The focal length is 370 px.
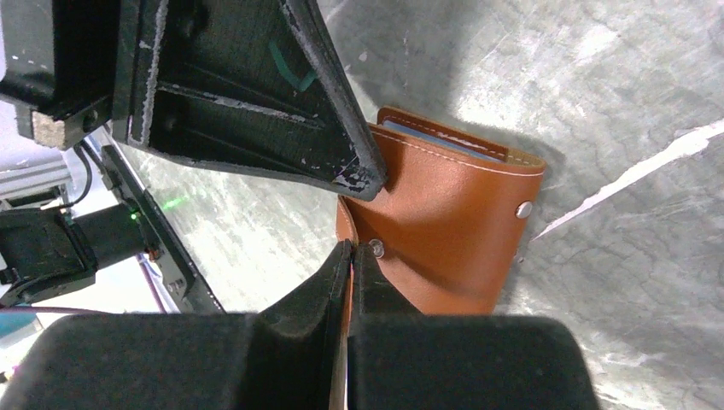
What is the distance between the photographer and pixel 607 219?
11.8cm

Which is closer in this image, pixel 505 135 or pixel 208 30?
pixel 208 30

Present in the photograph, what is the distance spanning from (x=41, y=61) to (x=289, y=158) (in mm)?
68

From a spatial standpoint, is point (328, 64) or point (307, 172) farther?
point (307, 172)

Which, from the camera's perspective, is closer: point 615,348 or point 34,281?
point 615,348

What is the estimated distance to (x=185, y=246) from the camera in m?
0.397

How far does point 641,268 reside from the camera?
117 mm

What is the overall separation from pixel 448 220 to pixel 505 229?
0.020 m

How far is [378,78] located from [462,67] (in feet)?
0.127

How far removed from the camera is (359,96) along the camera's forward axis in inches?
6.58

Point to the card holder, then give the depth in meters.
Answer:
[452,231], 0.135 meters

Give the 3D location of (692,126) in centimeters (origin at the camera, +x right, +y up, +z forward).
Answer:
(8.6, 2.0, 9.7)

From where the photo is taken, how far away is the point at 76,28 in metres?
0.085

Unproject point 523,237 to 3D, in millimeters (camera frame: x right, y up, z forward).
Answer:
(58, -13, 139)

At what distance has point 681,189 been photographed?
103 millimetres

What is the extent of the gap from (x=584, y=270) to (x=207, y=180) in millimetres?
276

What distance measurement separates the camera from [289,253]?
10.10 inches

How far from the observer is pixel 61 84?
0.286ft
